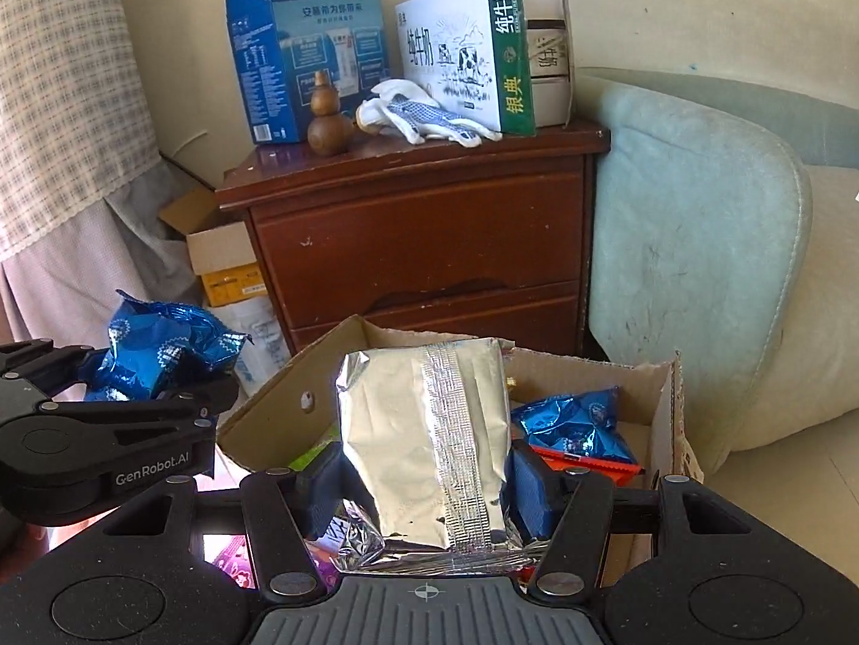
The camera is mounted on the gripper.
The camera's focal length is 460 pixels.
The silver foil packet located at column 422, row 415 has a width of four centimetres.
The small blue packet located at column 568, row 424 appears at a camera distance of twenty-nine centimetres.
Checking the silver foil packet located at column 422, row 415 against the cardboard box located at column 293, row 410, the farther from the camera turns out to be the cardboard box.
